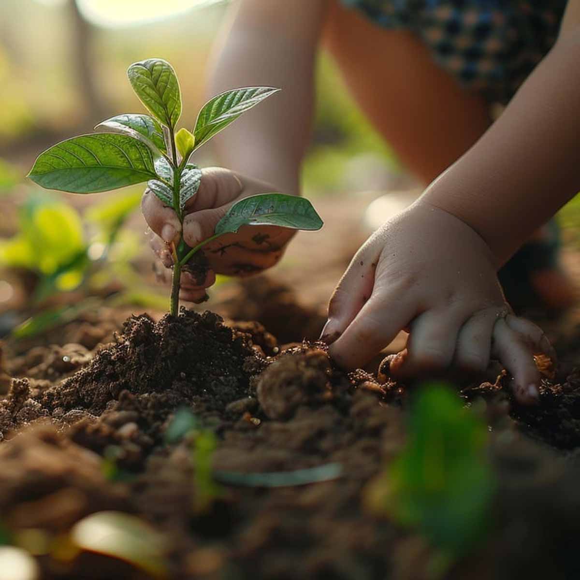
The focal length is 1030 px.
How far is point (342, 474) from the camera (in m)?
0.32
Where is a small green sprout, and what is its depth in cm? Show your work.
Position in the image: (165, 158)
Edges: (51, 147), (318, 216)
Span in the image = √((318 - 51)² + (216 - 147)²) = 276 px
Physical span ≈ 11.2 cm
Depth = focal length · physical span / span in the image = 1030 · 11.2 / 276 = 41.8 cm
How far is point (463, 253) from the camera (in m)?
0.44
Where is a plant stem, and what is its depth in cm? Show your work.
Position in the image: (180, 215)
Edges: (173, 128), (176, 314)
Span in the image = √((176 - 173)² + (314 - 128)²) = 186 px
Physical span ≈ 7.9 cm
Depth = focal length · physical span / span in the image = 1030 · 7.9 / 186 = 43.7 cm
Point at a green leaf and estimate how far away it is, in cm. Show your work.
Position in the image: (443, 472)
Edges: (438, 384), (448, 553)
Span in the image = √((448 - 438)² + (553 - 384)²) = 169 px
Physical span ≈ 4.6 cm
Depth = focal length · physical span / span in the image = 1030 · 4.6 / 169 = 28.0 cm
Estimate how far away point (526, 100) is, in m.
0.48
